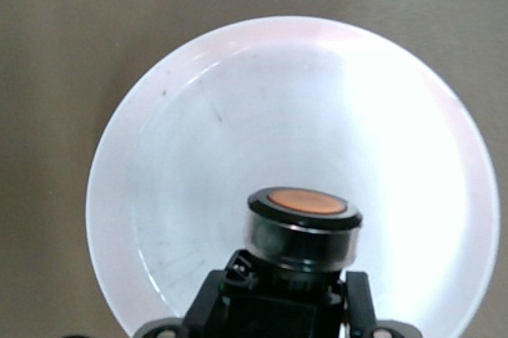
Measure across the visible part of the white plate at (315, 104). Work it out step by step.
Real size ≈ 18.1 cm
Edges: (92, 168), (496, 192)
Size in pixels = √((496 − 92)² + (192 − 168)²) = 405 px
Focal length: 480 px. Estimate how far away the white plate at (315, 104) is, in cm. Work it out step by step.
Distance = focal length × real size / size in pixels = 480 × 18.1 / 405 = 21.5 cm
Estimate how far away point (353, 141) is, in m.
0.222
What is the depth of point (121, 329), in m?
0.239
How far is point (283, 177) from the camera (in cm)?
22.4
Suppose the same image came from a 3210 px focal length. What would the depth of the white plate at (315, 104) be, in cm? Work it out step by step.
Distance = focal length × real size / size in pixels = 3210 × 18.1 / 405 = 143.5 cm
